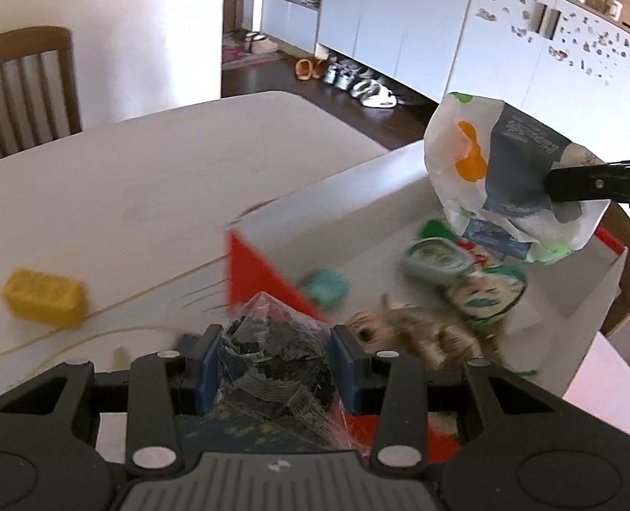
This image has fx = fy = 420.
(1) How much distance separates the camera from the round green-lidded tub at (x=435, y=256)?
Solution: 36.2 cm.
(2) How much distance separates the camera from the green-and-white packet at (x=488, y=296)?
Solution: 32.2 cm.
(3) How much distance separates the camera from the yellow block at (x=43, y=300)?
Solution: 27.2 cm.
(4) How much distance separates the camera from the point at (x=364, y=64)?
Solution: 233.4 cm.
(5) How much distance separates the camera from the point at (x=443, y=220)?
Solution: 45.1 cm.
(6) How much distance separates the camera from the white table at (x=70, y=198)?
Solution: 39.5 cm.
